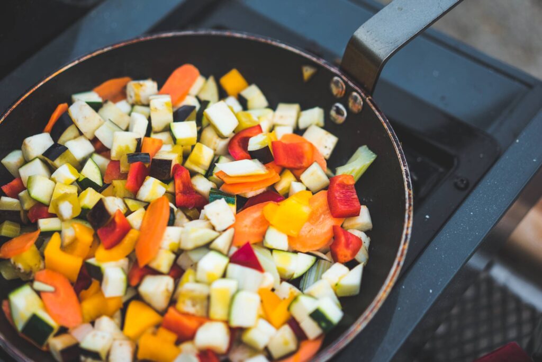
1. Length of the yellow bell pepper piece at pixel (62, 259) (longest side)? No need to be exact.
3 cm
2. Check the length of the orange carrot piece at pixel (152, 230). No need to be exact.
5 cm
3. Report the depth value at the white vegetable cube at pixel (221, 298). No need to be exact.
45 cm
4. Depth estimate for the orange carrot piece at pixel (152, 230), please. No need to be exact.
47 cm
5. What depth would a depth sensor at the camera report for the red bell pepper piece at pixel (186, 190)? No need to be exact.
51 cm
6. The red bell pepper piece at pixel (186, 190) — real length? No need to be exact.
3 cm
